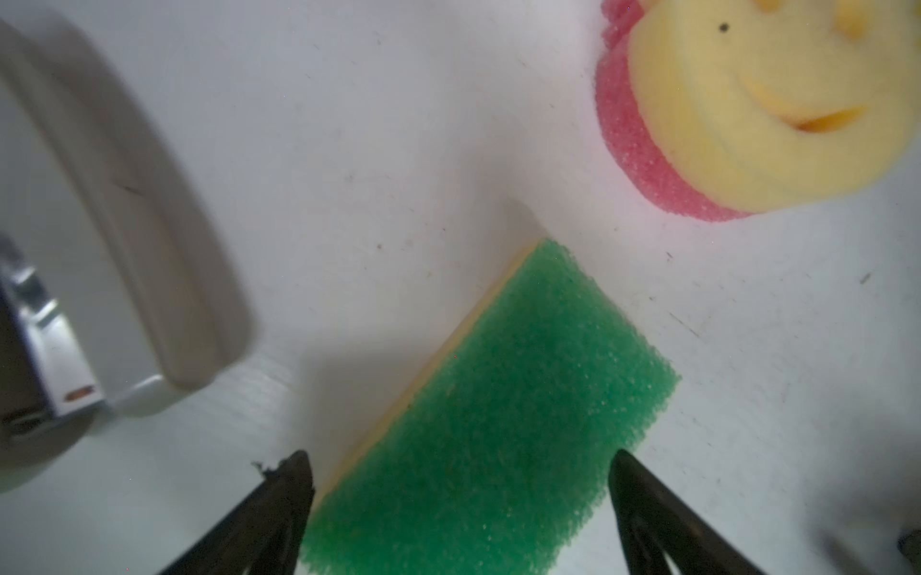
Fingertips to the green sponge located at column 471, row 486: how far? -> Roughly 10 millimeters.
